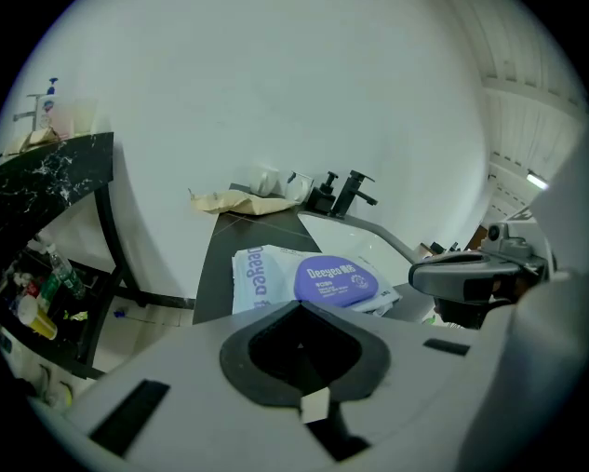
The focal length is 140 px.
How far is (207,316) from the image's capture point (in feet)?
0.314

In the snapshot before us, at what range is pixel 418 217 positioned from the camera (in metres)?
0.887

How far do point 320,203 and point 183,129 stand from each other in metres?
0.475

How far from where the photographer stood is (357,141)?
434mm

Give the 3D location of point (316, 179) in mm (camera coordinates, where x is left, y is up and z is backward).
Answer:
(-80, 204, -479)

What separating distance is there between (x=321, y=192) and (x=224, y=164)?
320mm

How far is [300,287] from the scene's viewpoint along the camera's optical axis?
12.3cm

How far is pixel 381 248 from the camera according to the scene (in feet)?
1.542

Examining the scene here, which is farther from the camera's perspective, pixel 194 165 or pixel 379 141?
pixel 379 141

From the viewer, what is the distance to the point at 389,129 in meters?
0.429

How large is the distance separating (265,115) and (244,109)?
2.44 inches

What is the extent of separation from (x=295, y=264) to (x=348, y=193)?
43.7cm

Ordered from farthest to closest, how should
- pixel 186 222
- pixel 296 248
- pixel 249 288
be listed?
pixel 186 222 > pixel 296 248 > pixel 249 288

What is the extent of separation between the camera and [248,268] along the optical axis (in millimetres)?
125

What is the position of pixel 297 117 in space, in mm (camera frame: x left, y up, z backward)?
(-7, 351, -342)

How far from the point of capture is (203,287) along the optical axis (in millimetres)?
115

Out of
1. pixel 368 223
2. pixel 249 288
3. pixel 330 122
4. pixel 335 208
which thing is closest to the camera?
pixel 249 288

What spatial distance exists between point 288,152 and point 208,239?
0.423 meters

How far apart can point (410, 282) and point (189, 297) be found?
91.8cm

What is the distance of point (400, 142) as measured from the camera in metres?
0.477

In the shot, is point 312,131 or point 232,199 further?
point 312,131

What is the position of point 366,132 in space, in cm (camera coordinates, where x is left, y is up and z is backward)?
(-26.8, 38.7, -41.9)

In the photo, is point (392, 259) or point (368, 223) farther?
point (368, 223)
